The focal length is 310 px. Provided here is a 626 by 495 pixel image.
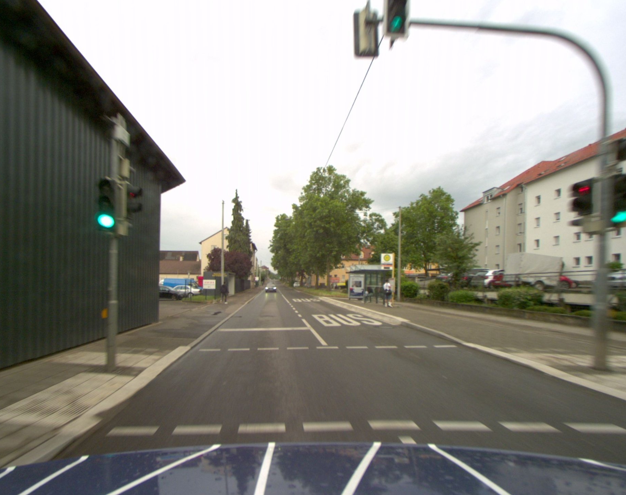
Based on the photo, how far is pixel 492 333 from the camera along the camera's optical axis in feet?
34.1

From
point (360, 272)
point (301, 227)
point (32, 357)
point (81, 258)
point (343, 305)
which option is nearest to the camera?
point (32, 357)

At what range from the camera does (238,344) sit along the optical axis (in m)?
8.30

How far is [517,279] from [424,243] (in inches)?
1523

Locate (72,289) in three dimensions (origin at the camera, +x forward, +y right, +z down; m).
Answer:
(5.96, -5.12, 0.86)

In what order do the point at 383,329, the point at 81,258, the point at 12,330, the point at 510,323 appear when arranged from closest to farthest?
the point at 12,330 < the point at 81,258 < the point at 383,329 < the point at 510,323

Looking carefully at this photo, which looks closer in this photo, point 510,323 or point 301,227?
point 510,323

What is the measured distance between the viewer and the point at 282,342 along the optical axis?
8.64m

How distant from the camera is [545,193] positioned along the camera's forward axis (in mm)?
42453

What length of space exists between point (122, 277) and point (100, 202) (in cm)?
428

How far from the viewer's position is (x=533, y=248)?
43.3m

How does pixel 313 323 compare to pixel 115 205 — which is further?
pixel 313 323

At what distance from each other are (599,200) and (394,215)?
2257 inches

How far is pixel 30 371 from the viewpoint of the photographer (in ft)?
15.3

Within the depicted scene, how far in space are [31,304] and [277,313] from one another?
12587 millimetres

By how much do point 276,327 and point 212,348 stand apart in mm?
4024

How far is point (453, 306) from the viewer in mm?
20993

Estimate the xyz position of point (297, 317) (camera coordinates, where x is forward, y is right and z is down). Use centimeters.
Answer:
(1463, -79, 337)

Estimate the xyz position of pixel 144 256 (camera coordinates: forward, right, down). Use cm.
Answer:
(975, -563, 28)

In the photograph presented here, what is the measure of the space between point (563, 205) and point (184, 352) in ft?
149

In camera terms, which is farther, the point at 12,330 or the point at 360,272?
the point at 360,272

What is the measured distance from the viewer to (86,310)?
6428 mm

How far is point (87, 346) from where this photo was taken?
6.35 metres
